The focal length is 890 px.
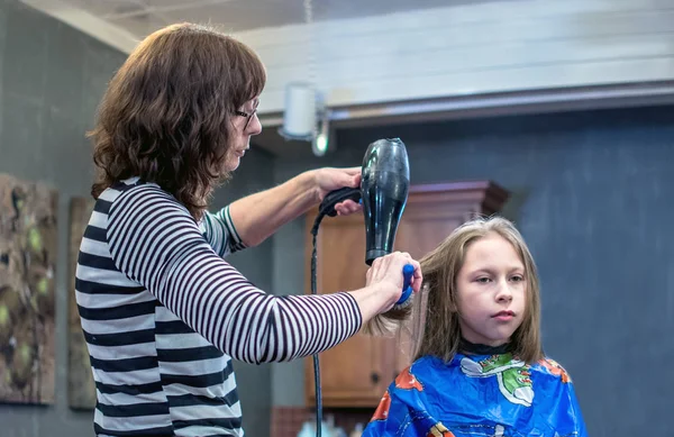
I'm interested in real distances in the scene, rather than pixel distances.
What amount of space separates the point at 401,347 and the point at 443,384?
0.22 meters

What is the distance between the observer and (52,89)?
384 centimetres

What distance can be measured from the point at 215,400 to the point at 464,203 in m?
3.59

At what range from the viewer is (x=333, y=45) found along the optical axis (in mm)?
4582

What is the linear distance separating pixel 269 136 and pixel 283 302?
4127 mm

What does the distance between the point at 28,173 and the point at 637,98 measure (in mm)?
2844

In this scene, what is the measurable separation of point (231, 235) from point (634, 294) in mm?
3772

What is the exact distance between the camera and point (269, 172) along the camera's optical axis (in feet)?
18.4

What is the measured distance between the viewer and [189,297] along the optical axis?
1.03 metres

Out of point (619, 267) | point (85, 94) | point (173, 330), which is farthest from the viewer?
point (619, 267)

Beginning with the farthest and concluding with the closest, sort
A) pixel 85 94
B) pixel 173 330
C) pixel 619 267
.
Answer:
1. pixel 619 267
2. pixel 85 94
3. pixel 173 330

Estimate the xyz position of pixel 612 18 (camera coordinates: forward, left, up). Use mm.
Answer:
(4148, -1288, 934)

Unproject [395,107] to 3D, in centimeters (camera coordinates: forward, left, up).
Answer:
(452, -30, 57)

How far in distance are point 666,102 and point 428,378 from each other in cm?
311

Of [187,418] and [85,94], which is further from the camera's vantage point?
[85,94]

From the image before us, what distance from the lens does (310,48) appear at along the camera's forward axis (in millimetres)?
4613

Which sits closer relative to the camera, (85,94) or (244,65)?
(244,65)

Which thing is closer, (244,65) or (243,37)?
(244,65)

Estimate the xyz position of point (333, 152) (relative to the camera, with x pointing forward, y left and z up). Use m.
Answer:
(5.53, 0.02, 0.41)

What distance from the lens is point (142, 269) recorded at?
3.58 feet

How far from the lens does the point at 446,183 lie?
4680mm

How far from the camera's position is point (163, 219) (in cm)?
110

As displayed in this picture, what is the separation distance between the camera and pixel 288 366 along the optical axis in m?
5.63
